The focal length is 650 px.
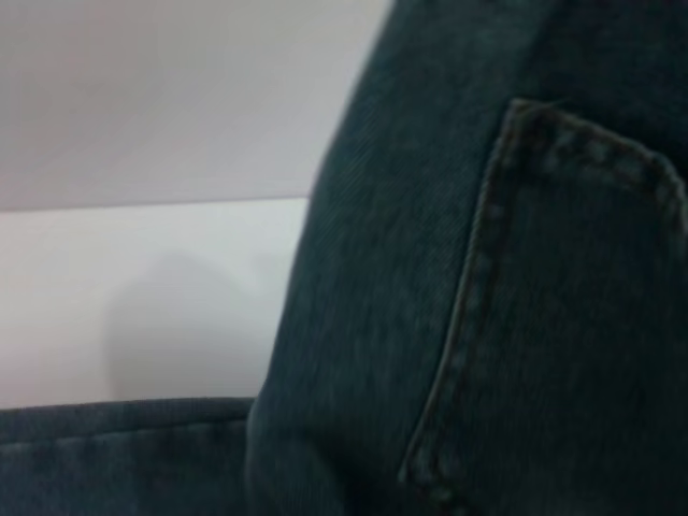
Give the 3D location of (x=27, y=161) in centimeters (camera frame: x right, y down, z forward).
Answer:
(-15.1, -4.9, 32.3)

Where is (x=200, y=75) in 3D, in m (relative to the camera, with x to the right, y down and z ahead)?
(-0.072, -0.099, 0.349)

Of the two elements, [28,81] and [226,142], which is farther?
[226,142]

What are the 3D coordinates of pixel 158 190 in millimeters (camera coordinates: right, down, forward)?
(-106, -42, 390)

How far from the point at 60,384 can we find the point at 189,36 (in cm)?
17.9

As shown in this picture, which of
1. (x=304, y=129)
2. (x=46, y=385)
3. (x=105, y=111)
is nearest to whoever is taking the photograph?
(x=46, y=385)

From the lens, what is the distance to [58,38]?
289mm

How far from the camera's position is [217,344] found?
12.23 inches

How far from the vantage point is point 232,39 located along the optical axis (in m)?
0.35

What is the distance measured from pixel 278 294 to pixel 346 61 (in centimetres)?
15.6

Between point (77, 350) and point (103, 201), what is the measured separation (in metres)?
0.12

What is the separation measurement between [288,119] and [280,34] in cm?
6.3

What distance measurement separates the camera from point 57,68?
0.30 meters

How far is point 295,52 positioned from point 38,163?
0.15 metres

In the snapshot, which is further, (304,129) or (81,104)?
(304,129)

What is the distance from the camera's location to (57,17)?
283 millimetres

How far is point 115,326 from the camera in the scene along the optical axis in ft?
0.96

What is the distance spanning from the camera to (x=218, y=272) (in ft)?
1.17

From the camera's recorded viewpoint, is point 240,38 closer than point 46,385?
No

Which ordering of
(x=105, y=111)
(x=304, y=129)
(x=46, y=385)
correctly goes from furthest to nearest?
(x=304, y=129), (x=105, y=111), (x=46, y=385)

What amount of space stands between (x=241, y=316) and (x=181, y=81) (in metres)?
0.13

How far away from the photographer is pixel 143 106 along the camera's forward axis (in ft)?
1.12

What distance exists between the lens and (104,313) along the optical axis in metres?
0.30
